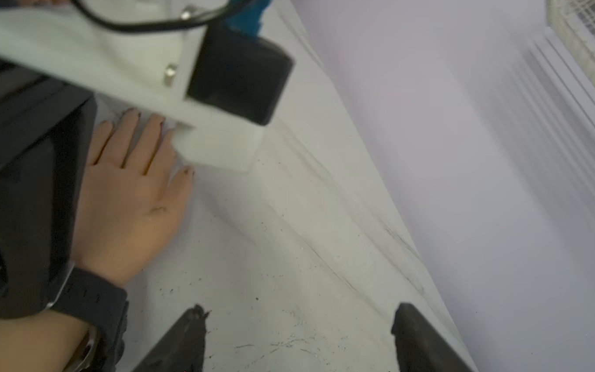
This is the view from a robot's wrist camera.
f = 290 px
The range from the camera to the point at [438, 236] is 21.4 in.
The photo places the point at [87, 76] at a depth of 3.1 in.
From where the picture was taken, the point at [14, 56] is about 2.8 in away.
